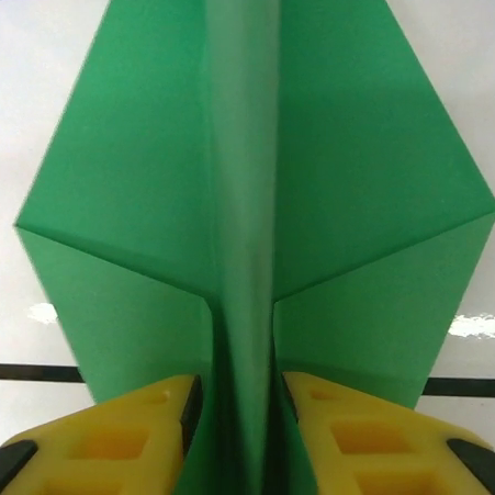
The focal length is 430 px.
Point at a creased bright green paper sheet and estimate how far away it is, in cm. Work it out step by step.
Position in the image: (257, 157)
Endpoints: (53, 138), (455, 308)
Span in the image = √((455 - 53)² + (308 - 138)²) = 436 px
Physical span ≈ 9.7 cm
Depth = focal length · physical span / span in the image = 430 · 9.7 / 436 = 9.6 cm
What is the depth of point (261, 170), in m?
0.096
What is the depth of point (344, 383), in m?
0.089
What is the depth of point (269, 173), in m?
0.096
